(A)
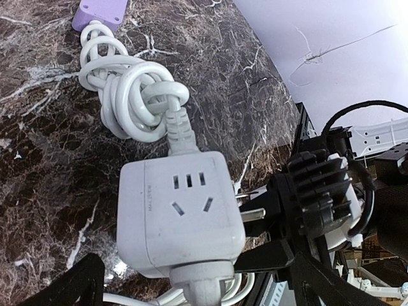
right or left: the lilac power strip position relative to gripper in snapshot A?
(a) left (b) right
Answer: (a) left
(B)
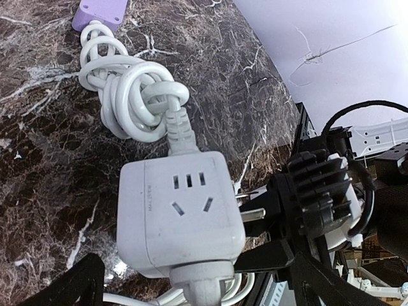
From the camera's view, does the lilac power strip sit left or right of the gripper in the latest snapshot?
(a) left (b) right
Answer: (a) left
